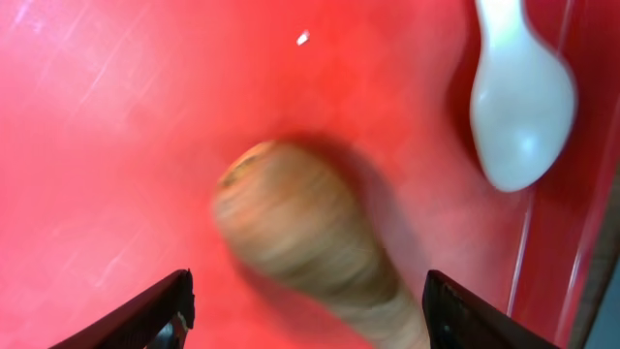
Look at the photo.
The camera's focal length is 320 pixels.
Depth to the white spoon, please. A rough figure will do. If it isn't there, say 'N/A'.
Roughly 100 millimeters.
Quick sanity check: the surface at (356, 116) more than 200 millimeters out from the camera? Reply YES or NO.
NO.
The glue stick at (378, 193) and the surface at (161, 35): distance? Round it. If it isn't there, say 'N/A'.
N/A
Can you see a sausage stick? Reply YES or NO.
YES.
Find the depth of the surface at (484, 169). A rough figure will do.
Roughly 111 millimeters.
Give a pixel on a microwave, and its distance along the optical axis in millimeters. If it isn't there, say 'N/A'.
N/A
